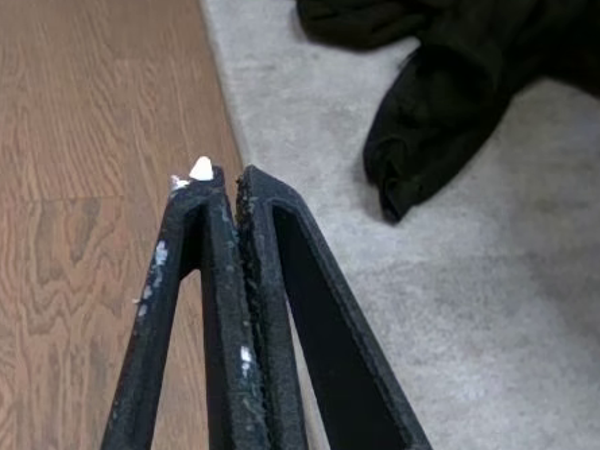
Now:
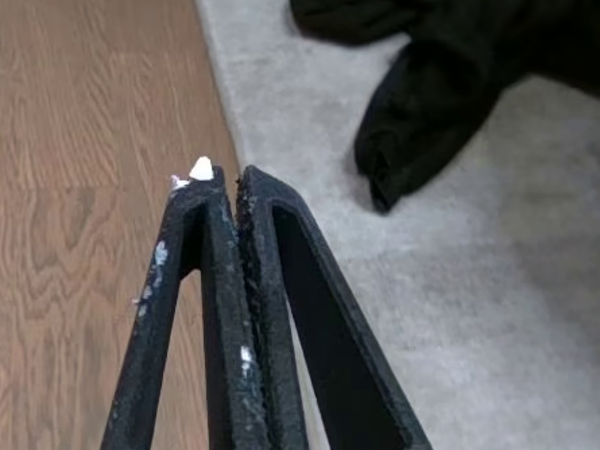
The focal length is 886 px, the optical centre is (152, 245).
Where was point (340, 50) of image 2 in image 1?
[348, 56]
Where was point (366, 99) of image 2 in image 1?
[374, 105]
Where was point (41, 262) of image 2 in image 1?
[45, 275]
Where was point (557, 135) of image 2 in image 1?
[570, 141]
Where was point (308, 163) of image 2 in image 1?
[315, 172]
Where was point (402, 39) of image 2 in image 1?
[411, 44]
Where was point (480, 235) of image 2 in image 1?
[493, 245]
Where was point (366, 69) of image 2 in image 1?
[374, 75]
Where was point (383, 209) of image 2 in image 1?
[393, 219]
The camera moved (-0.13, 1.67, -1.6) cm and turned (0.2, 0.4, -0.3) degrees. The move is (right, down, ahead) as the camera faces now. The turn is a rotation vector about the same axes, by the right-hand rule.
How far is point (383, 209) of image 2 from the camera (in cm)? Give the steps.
Match in image 1: (393, 219)
Lens distortion: small
Corrected for the turn = (393, 219) rotated by (-0.2, -0.4, 0.3) degrees = (386, 223)
Shift in y = 223 − 209 = 14 px
Pixels from centre = 223 − 245 = -22 px
Depth = (focal length × move down − pixels from centre × move ahead) / shift = (886 × 1.67 − (-22) × (-1.6)) / 14 = (1479.62 − 35.2) / 14 = 1444.42 / 14 = 103.2 cm
